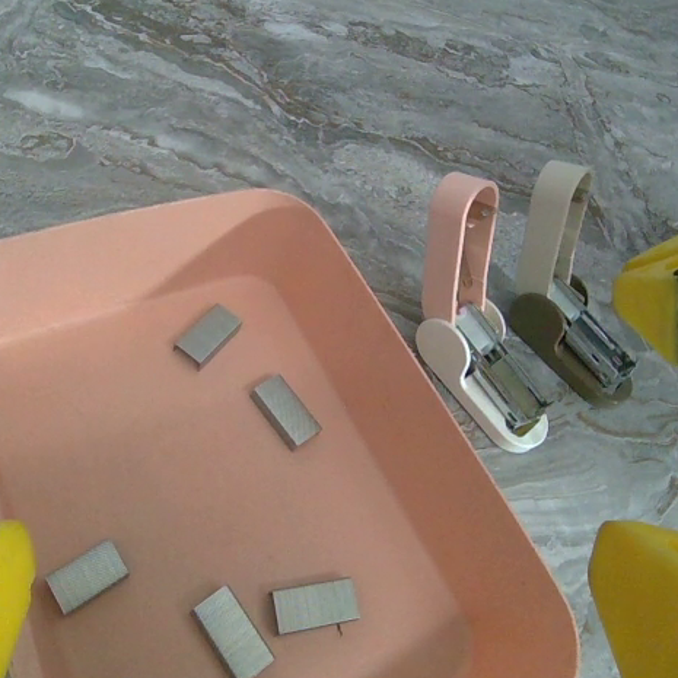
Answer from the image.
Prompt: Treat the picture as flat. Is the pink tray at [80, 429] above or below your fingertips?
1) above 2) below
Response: 1)

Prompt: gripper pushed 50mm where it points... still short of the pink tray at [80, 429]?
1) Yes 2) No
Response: 1)

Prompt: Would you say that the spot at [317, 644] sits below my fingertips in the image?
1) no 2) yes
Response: 2)

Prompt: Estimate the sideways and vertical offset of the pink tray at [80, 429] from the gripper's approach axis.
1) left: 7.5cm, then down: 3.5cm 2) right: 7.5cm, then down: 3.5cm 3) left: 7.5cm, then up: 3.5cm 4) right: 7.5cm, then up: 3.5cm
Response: 1)

